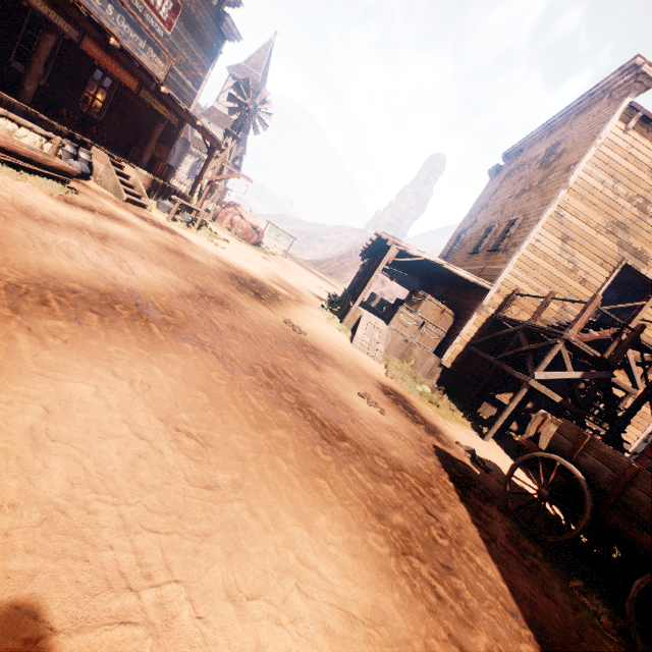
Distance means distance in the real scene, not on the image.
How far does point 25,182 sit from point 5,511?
23.0ft

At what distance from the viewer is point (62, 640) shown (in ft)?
3.93

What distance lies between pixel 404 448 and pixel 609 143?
42.0 feet

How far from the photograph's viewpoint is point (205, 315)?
520cm

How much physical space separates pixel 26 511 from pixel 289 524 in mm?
1480

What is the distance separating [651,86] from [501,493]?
44.3 feet

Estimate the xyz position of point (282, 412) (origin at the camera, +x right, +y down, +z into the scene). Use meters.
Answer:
(-0.50, 0.98, 3.73)

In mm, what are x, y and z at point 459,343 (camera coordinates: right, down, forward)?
(4938, 657, 12016)

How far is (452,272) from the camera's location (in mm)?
11617

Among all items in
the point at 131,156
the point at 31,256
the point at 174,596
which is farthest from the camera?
the point at 131,156

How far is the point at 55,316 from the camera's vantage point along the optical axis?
2955 millimetres

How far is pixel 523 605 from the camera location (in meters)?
3.03

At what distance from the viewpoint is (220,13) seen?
13391mm

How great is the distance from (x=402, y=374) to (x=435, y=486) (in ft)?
18.0

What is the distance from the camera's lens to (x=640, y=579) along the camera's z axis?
140 inches

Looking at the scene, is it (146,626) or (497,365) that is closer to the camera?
(146,626)

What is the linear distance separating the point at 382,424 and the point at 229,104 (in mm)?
40882

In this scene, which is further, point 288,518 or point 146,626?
point 288,518

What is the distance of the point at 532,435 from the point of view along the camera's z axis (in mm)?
5555

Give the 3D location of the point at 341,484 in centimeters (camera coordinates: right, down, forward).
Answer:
(15, 152, 313)

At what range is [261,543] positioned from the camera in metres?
2.03

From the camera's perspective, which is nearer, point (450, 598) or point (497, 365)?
point (450, 598)

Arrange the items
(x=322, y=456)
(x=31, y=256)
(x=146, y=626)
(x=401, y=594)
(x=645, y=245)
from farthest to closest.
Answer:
(x=645, y=245) → (x=31, y=256) → (x=322, y=456) → (x=401, y=594) → (x=146, y=626)
